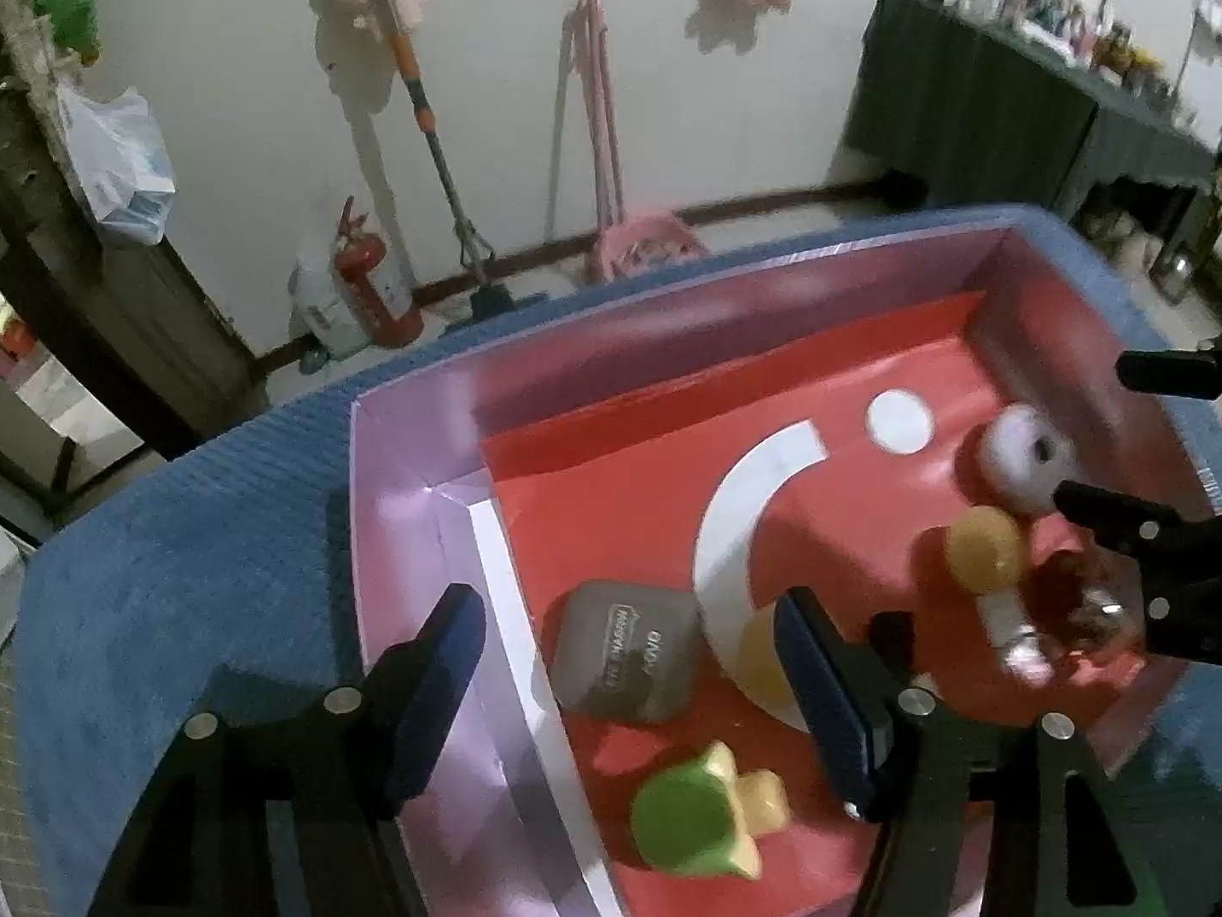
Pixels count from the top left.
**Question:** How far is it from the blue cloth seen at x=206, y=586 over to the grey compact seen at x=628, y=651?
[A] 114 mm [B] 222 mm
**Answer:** B

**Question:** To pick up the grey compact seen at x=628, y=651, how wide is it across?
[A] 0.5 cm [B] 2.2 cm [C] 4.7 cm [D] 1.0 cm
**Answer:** C

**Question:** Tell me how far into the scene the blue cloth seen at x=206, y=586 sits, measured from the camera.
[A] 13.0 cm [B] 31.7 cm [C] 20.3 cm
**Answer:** C

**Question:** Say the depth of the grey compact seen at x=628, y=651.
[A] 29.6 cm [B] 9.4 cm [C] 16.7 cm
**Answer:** C

